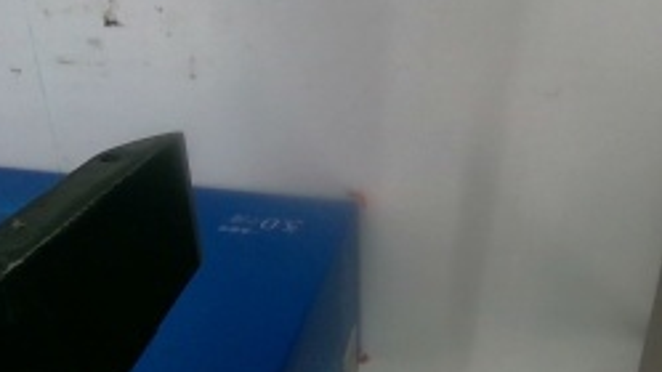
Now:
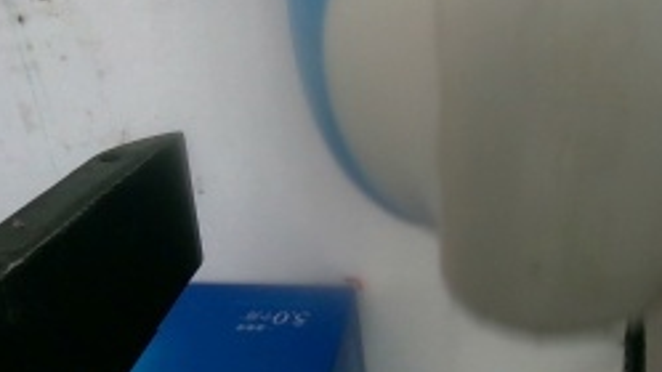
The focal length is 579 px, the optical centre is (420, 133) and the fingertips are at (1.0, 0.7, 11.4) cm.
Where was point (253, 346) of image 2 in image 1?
[236, 253]
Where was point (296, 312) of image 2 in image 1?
[288, 219]
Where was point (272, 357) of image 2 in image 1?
[255, 269]
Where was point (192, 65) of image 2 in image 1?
out of view
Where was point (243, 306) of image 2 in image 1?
[231, 212]
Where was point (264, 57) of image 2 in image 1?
out of view
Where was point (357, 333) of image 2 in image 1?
[355, 254]
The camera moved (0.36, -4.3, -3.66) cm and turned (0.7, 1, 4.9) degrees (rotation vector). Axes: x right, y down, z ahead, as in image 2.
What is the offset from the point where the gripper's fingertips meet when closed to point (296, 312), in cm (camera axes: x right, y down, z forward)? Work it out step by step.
Match in image 1: (288, 219)
Lens distortion: small
With the camera's turn undone = (288, 219) rotated by (-0.7, -1, -4.9) degrees = (285, 238)
Parallax in y = 238 − 312 = -74 px
Pixels from centre = 238 − 133 = 105 px
Depth = (focal length × move down − pixels from centre × move ahead) ÷ parallax = (579 × (-4.3) − 105 × (-3.66)) ÷ (-74) = (-2489.7 − (-384.3)) ÷ (-74) = -2105.4 ÷ (-74) = 28.5 cm
Right of the camera = (x − centre x) × depth ÷ focal length = (296 − 420) × 28.5 ÷ 579 = -6.1 cm
Down from the camera = (y − centre y) × depth ÷ focal length = (312 − 133) × 28.5 ÷ 579 = 8.8 cm
Offset = (right, down, depth) − fingertips = (-6.1, 8.8, 28.5) − (1.0, 0.7, 11.4) = (-7.1, 8.1, 17.1) cm
If I closed now, would that point be between the fingertips? no
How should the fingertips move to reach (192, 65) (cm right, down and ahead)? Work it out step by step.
Match in image 1: out of view, so can't triangulate
Estimated depth ≈ 27.2 cm
Right of the camera = (x − centre x) × depth ÷ focal length = (192 − 420) × 27.2 ÷ 579 = -10.7 cm
Down from the camera = (y − centre y) × depth ÷ focal length = (65 − 133) × 27.2 ÷ 579 = -3.2 cm
Offset = (right, down, depth) − fingertips = (-10.7, -3.2, 27.2) − (1.0, 0.7, 11.4) = (-11.7, -3.9, 15.8) cm
If I closed now, would that point be between the fingertips? no
